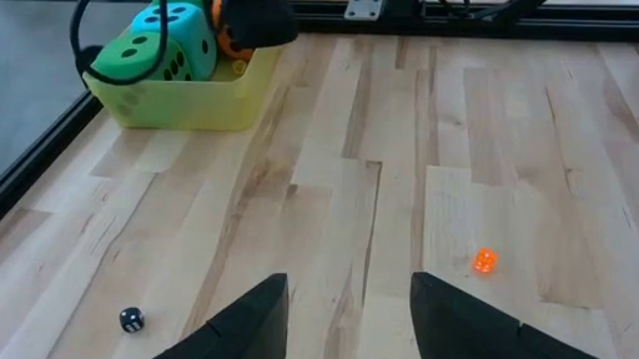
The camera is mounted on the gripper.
Ignoring sideways offset, the yellow tray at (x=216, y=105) is ahead of the fingertips along the approach axis by 35.3 cm.
The side offset from the fingertips to the yellow tray works out to 11.8 cm left.
